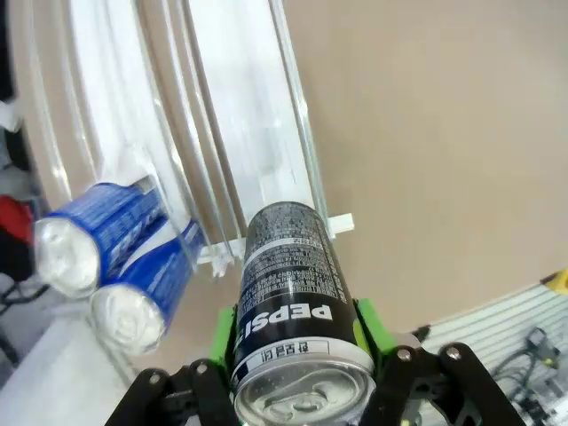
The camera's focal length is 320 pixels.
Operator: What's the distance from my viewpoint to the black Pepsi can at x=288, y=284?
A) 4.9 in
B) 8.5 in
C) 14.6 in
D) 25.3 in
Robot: A
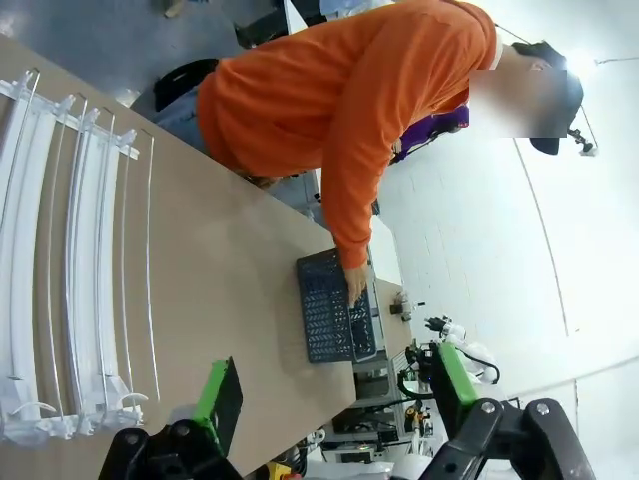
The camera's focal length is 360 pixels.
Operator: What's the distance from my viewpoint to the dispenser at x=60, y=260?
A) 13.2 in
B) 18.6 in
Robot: A
